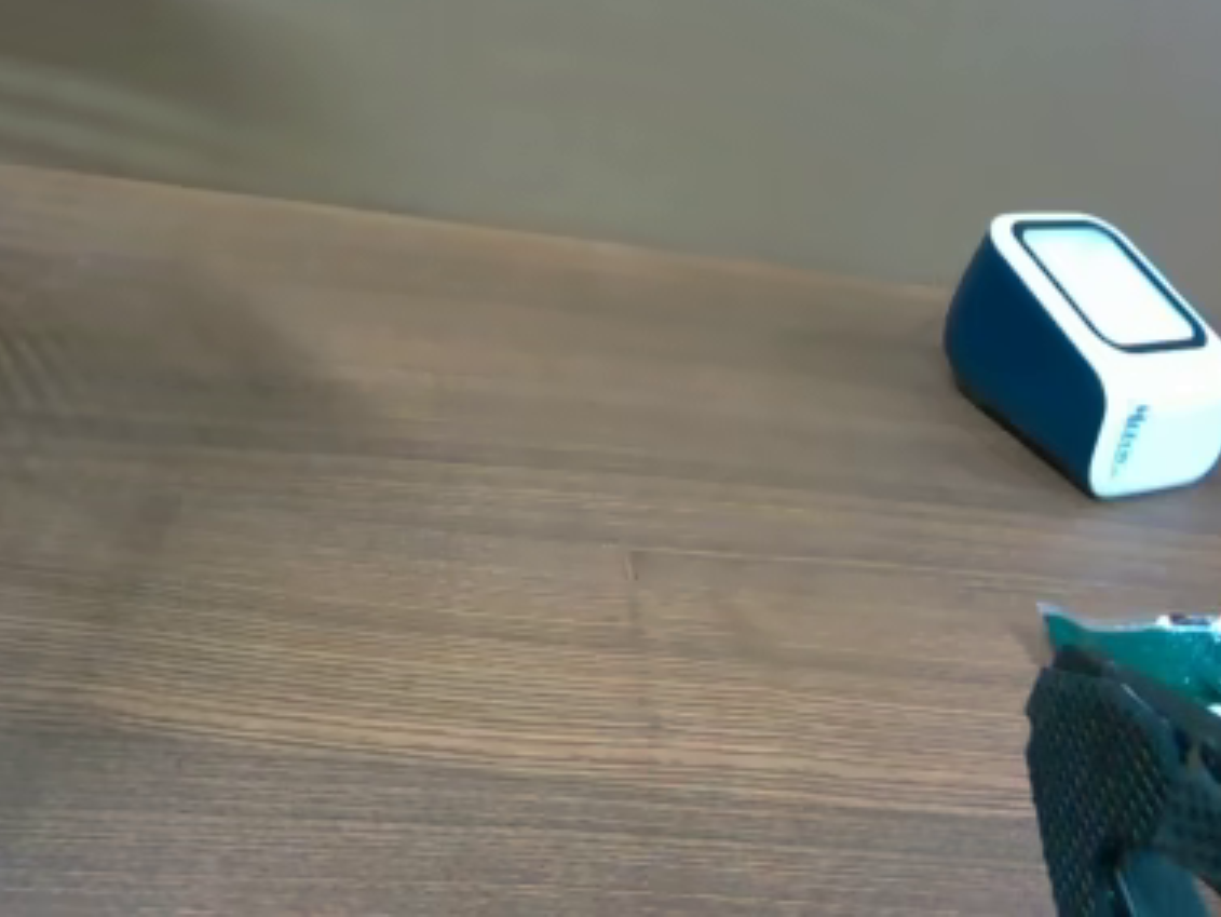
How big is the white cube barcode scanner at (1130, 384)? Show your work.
Real size ≈ 13.9 cm
Edge pixels: (974, 259), (1220, 456)
Apparent size = √((1220 − 974)² + (456 − 259)²) = 315 px
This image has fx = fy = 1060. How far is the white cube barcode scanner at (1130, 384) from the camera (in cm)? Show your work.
Depth = focal length × real size / apparent size = 1060 × 13.9 / 315 = 46.8 cm
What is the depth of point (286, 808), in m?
0.28
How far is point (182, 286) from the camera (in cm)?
51.2
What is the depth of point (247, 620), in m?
0.33
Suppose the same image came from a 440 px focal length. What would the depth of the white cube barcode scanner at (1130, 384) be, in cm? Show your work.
Depth = focal length × real size / apparent size = 440 × 13.9 / 315 = 19.4 cm
